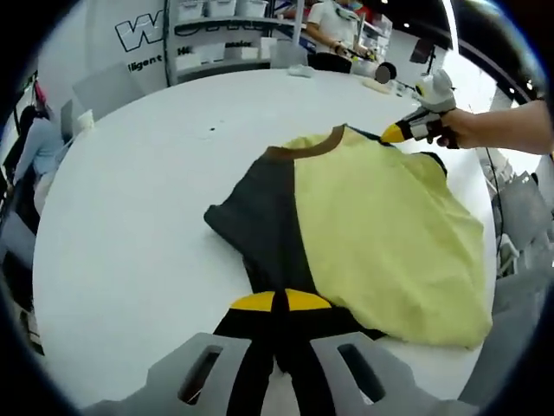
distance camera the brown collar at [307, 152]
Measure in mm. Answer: 236
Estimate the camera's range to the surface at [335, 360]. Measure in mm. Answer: 44
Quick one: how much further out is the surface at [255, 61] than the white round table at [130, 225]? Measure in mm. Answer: 1447
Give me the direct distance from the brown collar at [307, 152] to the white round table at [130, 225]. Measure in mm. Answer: 245
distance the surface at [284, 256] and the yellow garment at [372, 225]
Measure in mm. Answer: 94
